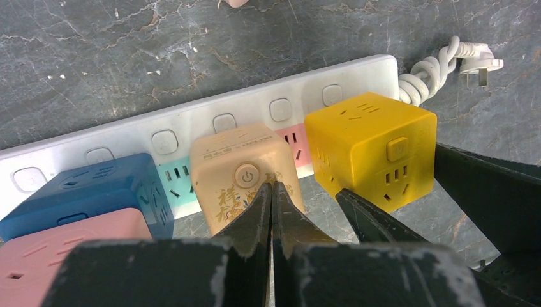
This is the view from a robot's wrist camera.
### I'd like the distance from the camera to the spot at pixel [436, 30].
~25.2 centimetres

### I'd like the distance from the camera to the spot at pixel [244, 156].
~14.5 centimetres

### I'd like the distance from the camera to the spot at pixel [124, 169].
~15.7 centimetres

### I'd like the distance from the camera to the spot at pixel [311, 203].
~27.1 centimetres

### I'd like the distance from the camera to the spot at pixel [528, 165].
~13.8 centimetres

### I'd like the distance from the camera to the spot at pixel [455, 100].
~28.2 centimetres

